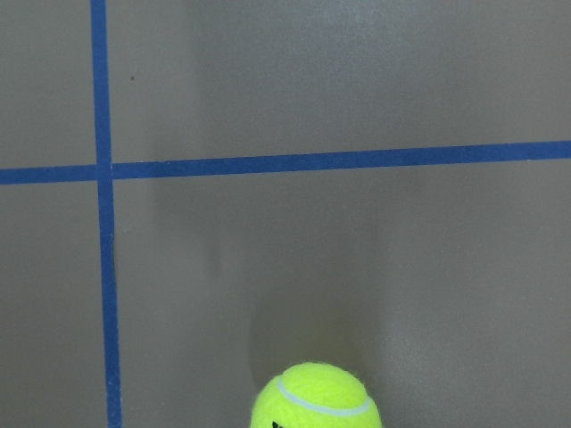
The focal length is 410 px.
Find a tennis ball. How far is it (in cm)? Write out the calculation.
Location: (314, 394)
Opposite edges: (258, 395), (367, 395)
Span in the image = 367 - 258 = 109 px
Physical span: about 5.7 cm
Distance = focal length * physical span / span in the image = 410 * 5.7 / 109 = 21.4 cm
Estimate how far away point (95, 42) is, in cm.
25.8
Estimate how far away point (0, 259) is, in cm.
26.8
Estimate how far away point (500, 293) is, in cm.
24.3
